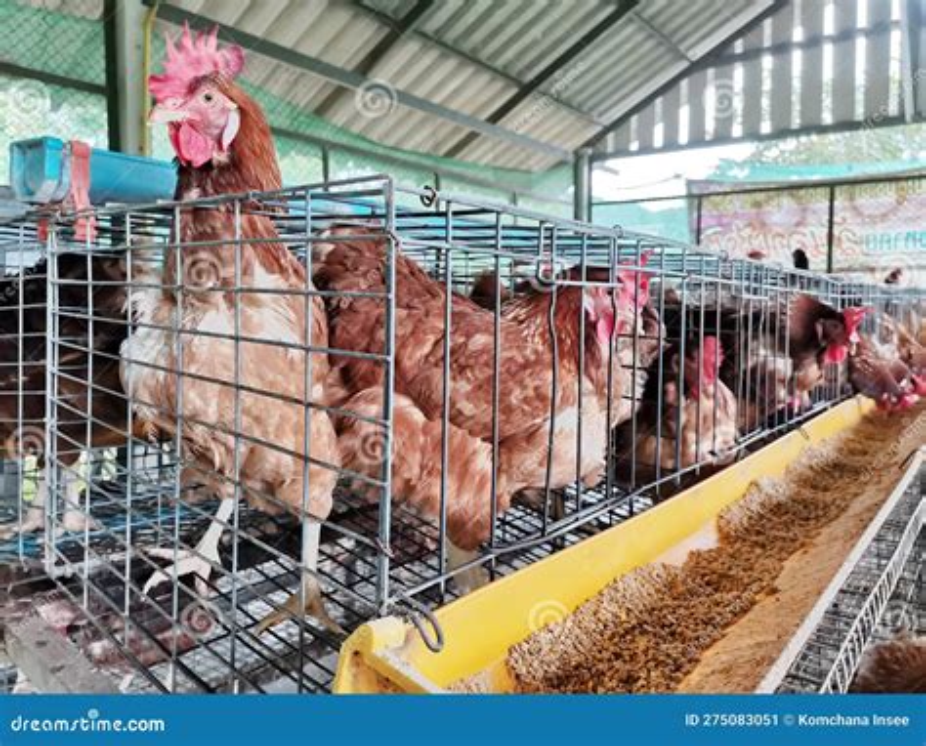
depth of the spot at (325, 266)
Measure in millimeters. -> approximately 1784 millimeters
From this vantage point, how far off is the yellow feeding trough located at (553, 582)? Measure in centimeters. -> approximately 122.9 centimeters
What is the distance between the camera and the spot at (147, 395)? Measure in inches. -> approximately 59.6 inches
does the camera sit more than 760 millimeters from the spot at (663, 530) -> yes
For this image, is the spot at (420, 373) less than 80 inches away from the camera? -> yes
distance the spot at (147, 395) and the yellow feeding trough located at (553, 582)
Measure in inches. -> approximately 28.8 inches
